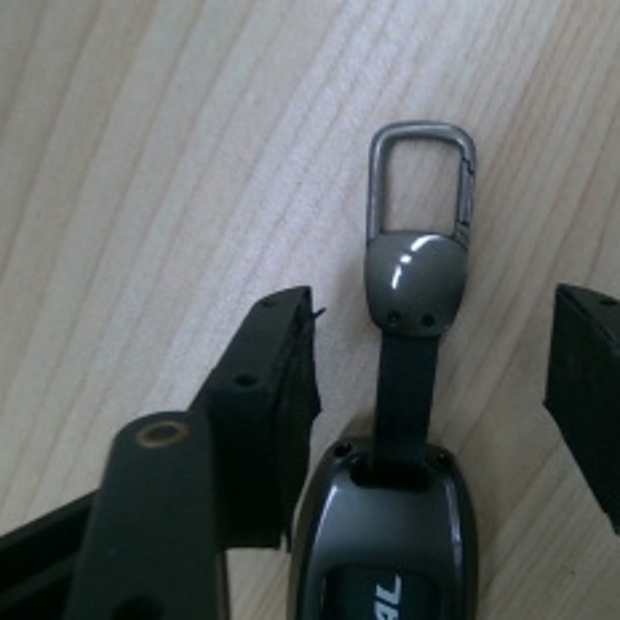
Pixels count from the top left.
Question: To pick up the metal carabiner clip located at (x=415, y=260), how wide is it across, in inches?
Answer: About 0.8 in, judging by the image.

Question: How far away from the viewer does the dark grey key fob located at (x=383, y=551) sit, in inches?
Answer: Looks like 4.6 in.

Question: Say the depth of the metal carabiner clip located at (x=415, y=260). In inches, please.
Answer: Looks like 4.4 in.

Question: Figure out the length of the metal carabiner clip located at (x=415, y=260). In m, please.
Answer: I'd say 0.044 m.

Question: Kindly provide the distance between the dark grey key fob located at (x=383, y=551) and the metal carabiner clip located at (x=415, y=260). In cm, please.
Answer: Around 5.9 cm.

